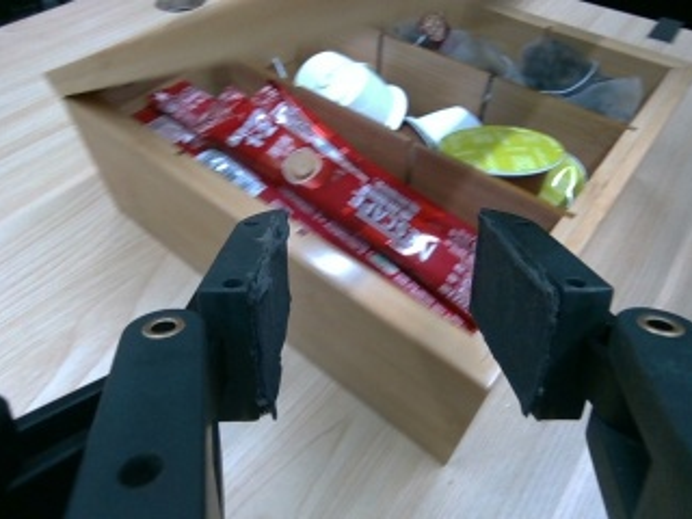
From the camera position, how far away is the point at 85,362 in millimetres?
216

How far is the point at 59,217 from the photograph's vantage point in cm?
27.5

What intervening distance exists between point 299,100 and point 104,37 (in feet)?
0.973

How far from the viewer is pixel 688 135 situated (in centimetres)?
32.4

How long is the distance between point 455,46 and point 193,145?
16.2 centimetres

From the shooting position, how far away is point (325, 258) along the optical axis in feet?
0.521

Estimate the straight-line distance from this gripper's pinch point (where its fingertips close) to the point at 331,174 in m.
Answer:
0.090

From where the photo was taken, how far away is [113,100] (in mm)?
232

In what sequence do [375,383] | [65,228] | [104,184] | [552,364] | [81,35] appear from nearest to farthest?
[552,364] < [375,383] < [65,228] < [104,184] < [81,35]

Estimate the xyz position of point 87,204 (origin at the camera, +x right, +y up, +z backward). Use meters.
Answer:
(-0.155, 0.033, -0.282)

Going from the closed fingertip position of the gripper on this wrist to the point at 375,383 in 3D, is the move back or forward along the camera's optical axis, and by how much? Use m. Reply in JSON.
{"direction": "forward", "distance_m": 0.070}

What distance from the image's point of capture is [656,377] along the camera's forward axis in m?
0.061

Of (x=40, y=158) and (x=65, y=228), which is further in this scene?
(x=40, y=158)

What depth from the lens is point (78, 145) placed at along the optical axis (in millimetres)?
317

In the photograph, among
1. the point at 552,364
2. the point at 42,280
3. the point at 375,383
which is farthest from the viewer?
the point at 42,280

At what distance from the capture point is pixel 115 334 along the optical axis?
22.5 cm

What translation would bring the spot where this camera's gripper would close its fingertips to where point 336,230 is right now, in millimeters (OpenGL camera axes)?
(-15, 14, -79)

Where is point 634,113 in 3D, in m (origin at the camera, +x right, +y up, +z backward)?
(0.145, 0.073, -0.233)

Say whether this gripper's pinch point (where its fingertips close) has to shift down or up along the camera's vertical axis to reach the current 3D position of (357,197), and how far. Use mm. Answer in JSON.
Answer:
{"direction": "up", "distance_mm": 27}

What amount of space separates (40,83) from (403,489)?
0.395 meters

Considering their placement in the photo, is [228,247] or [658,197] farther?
[658,197]

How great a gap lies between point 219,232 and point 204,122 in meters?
0.072

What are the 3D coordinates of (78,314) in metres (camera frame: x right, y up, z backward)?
(-0.132, -0.027, -0.232)

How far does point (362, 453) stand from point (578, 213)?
0.413 feet

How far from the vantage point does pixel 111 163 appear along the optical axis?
23.4 centimetres

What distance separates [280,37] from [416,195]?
0.156 metres
